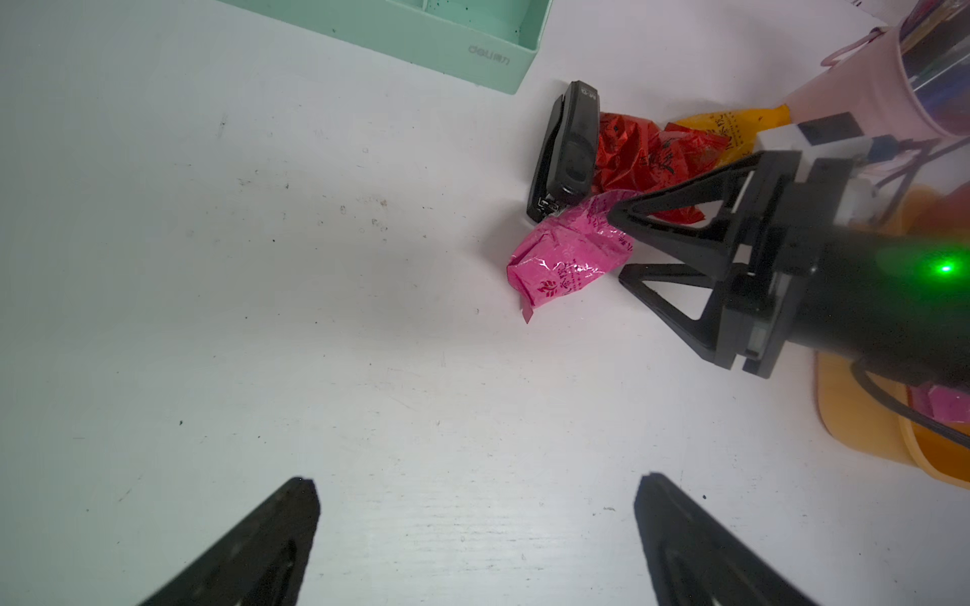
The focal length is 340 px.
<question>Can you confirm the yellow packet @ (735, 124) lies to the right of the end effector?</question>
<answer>yep</answer>
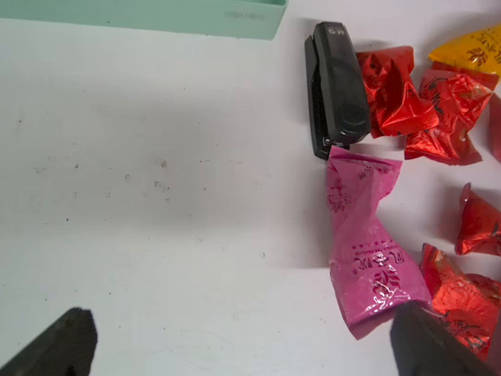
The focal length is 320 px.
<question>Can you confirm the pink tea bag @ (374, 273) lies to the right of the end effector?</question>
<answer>yep</answer>
